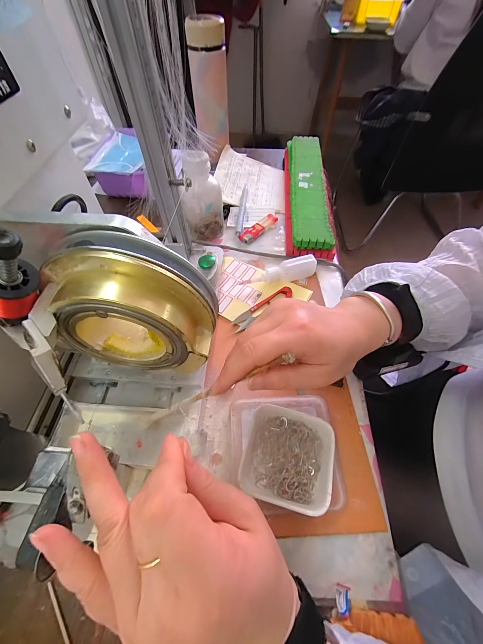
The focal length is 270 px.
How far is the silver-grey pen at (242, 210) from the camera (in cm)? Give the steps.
Edge pixels: (246, 185), (238, 236)
True size across the line of sight ~ 9.6 cm
Size in the image = sqrt((246 - 238)**2 + (236 - 185)**2) = 52 px
Distance from the camera = focal length * true size / size in the image = 270 * 9.6 / 52 = 49.8 cm
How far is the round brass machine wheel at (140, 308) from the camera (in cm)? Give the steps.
Edge pixels: (49, 305), (218, 305)
True size across the line of sight ~ 11.6 cm
Size in the image = 218 - 49 = 169 px
Distance from the camera = focal length * true size / size in the image = 270 * 11.6 / 169 = 18.5 cm
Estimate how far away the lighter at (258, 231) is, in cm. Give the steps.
Edge pixels: (240, 241), (277, 217)
True size across the line of sight ~ 7.8 cm
Size in the image = sqrt((277 - 240)**2 + (241 - 217)**2) = 44 px
Distance from the camera = focal length * true size / size in the image = 270 * 7.8 / 44 = 47.9 cm
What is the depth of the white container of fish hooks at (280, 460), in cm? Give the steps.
Edge pixels: (303, 412), (278, 506)
True size across the line of sight ~ 9.4 cm
Size in the image = sqrt((303 - 278)**2 + (506 - 412)**2) = 97 px
Distance from the camera = focal length * true size / size in the image = 270 * 9.4 / 97 = 26.2 cm
